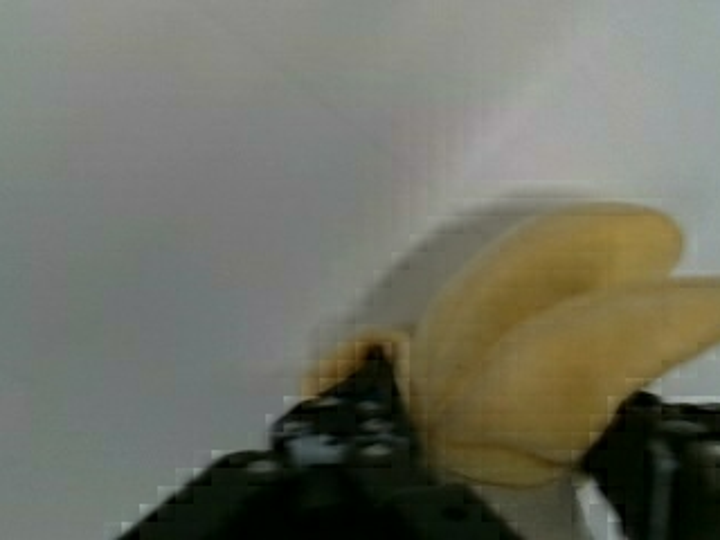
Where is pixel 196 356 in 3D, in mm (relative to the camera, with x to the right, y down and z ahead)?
(-40, 21, 170)

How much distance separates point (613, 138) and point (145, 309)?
0.403ft

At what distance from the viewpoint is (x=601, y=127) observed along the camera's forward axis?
6.85 inches

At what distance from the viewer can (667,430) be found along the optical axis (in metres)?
0.13

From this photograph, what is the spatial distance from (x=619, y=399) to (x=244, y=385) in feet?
0.28

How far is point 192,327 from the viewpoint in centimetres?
17.0

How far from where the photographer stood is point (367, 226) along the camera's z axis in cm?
17.2

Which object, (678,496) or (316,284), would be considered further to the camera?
(316,284)

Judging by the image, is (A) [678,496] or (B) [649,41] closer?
(A) [678,496]

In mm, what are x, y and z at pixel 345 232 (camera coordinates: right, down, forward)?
(-4, -9, 171)

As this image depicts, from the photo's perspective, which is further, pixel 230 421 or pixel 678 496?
pixel 230 421

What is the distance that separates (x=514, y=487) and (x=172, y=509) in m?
0.09

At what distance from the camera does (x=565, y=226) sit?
16.6 cm

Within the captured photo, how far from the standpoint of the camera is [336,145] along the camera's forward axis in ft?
0.56

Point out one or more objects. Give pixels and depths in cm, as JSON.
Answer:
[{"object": "banana", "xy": [547, 338], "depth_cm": 15.4}]

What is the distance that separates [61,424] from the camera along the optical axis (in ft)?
0.55

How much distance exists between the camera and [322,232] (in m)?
0.17

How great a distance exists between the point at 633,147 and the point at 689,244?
28 millimetres
